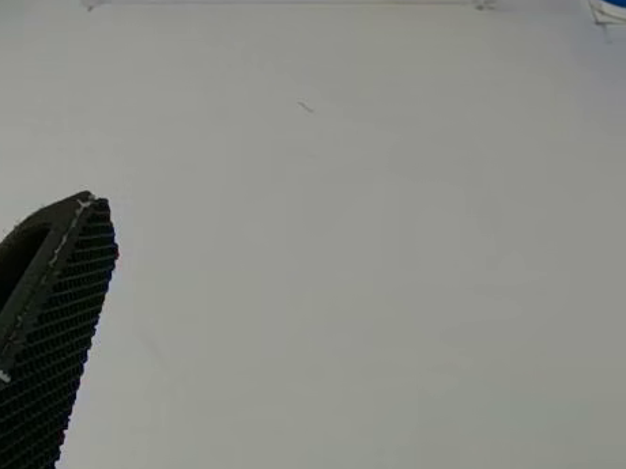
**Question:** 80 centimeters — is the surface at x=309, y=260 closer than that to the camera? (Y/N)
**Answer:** Y

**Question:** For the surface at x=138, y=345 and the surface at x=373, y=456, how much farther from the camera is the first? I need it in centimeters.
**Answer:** Behind the surface at x=373, y=456, at a greater camera distance, sits the surface at x=138, y=345, by 4.3 centimeters.

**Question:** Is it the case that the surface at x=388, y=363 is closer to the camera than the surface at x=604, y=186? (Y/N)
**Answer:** Y

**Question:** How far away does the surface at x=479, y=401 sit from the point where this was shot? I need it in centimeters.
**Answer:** Along the camera's viewing axis, the surface at x=479, y=401 is 27.9 centimeters out.

